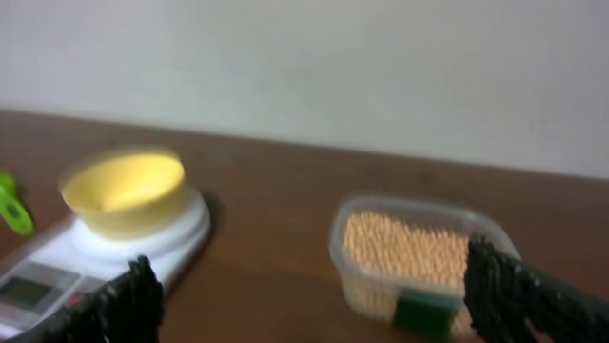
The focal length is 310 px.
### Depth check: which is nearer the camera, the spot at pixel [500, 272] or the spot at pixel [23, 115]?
The spot at pixel [500, 272]

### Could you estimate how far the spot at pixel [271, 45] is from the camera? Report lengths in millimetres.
570 mm

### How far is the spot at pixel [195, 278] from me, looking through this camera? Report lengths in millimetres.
322 mm

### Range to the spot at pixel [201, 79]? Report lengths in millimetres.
635 mm

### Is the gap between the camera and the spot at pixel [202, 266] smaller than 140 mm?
No

